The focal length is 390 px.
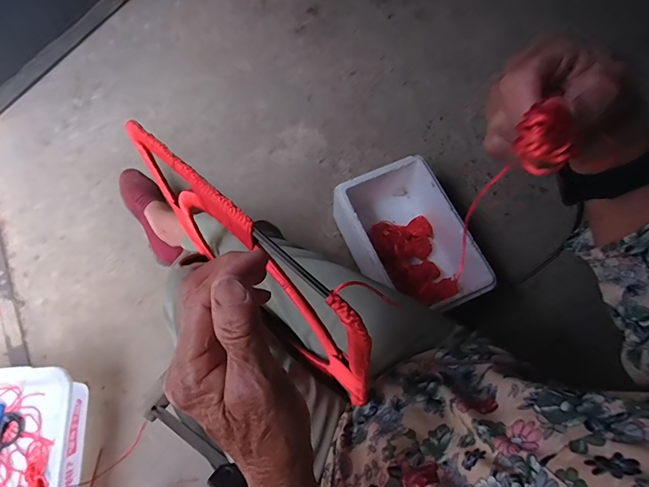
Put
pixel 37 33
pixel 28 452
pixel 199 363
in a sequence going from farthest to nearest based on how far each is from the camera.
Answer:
pixel 37 33 > pixel 28 452 > pixel 199 363

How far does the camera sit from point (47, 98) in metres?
1.100

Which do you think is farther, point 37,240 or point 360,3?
point 360,3

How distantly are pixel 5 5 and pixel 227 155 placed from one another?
2.099 ft

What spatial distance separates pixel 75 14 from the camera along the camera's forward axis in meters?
1.109

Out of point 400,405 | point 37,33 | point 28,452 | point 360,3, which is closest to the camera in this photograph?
point 400,405

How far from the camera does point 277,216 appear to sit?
1.015 meters

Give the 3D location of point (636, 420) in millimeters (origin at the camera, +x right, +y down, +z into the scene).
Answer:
(183, 103, 228)

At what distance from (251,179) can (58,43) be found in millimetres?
699

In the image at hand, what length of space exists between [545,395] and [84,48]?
142.9 centimetres

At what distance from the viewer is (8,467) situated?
0.748 meters

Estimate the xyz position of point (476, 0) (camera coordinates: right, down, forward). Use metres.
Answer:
(0.456, -0.731, 1.169)

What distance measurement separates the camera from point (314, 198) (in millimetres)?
1007

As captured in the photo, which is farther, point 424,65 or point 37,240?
point 424,65

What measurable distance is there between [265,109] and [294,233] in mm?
368

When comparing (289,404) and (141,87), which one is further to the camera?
(141,87)

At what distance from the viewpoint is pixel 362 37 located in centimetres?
117.8

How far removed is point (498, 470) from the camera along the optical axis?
0.840 ft

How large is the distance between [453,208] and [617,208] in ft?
1.692

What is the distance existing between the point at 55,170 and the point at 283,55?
27.28 inches

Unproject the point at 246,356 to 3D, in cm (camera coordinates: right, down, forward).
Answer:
(-3.9, 5.6, 19.3)

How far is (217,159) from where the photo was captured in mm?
1058

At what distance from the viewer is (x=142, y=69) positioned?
3.637 ft
